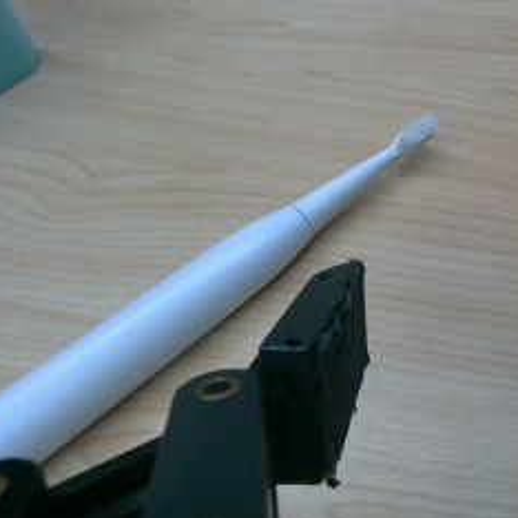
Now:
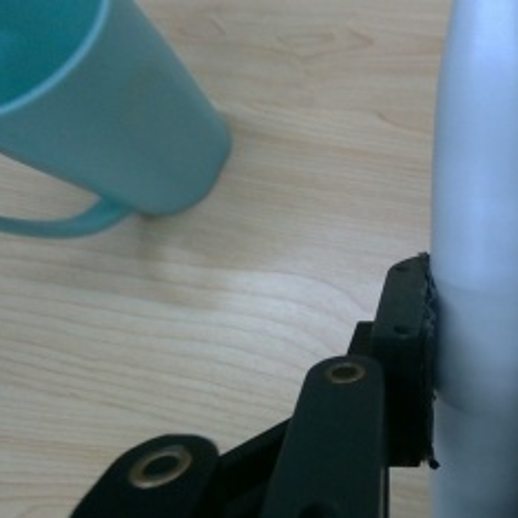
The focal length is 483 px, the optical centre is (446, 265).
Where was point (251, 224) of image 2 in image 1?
[20, 118]
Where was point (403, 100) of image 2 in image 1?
[202, 49]
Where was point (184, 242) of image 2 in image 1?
out of view
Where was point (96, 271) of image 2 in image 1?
out of view
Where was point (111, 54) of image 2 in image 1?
out of view
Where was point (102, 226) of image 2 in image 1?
out of view
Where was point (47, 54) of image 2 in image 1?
out of view
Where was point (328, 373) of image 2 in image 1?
on the gripper
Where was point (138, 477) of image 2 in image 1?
on the gripper
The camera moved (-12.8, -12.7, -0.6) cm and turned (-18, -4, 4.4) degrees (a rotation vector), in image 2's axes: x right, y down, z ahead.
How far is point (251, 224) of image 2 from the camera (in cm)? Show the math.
Match in image 1: (20, 118)
Lens distortion: small
Corrected for the turn = (20, 118) rotated by (18, 4, -4.4) degrees = (5, -18)
Shift in x = 5 - 251 = -246 px
Pixels from centre = 5 - 446 = -441 px
Depth = (focal length * move right - pixels from centre * move ahead) / shift = (483 * (-12.8) - (-441) * (-0.6)) / (-246) = (-6182.4 - 264.6) / (-246) = -6447 / (-246) = 26.2 cm
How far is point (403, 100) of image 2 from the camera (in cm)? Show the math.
Match in image 1: (202, 49)
Lens distortion: small
Corrected for the turn = (202, 49) rotated by (18, 4, -4.4) degrees = (172, -133)
Shift in y = -133 - 100 = -233 px
Pixels from centre = -133 - 265 = -398 px
Depth = (focal length * move down - pixels from centre * move ahead) / shift = (483 * (-12.7) - (-398) * (-0.6)) / (-233) = (-6134.1 - 238.8) / (-233) = -6372.9 / (-233) = 27.4 cm
